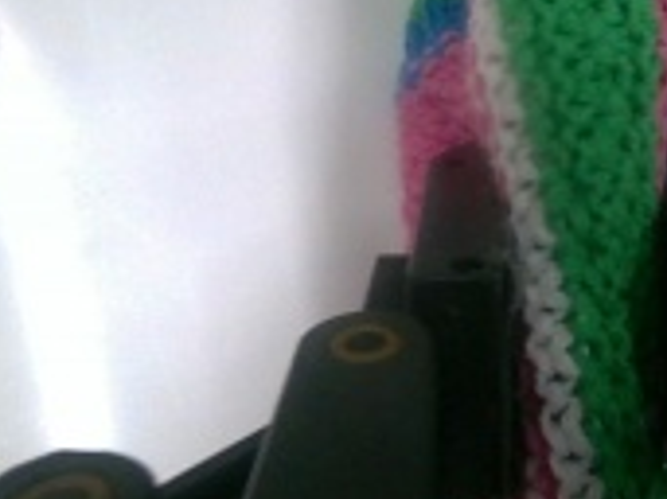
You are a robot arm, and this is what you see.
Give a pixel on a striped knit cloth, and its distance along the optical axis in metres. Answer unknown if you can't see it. <583, 99>, 0.078 m
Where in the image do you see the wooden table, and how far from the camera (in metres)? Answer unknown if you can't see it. unknown
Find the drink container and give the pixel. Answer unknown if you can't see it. unknown
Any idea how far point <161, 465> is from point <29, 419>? Between point <161, 465> and point <29, 419>, the distance is 0.018 m.
